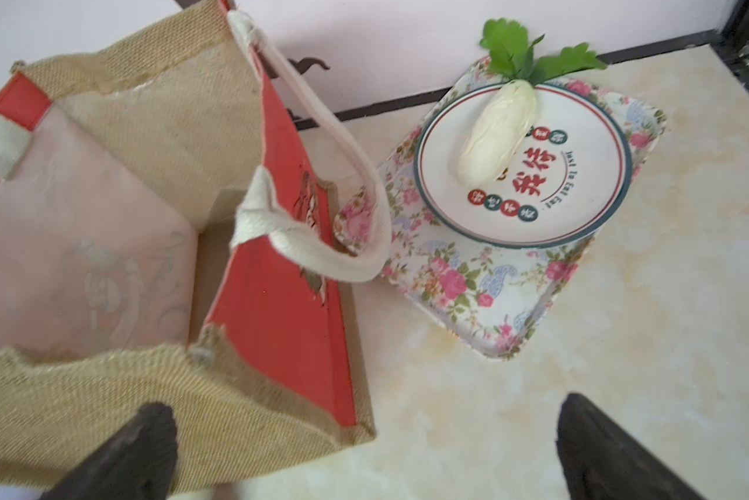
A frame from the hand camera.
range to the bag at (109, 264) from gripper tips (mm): 363
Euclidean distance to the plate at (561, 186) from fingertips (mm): 347
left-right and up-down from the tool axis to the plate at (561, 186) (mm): 187 to the right, then 72 down
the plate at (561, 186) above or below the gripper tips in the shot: above
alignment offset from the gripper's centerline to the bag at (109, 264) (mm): 242 to the left, then 128 down
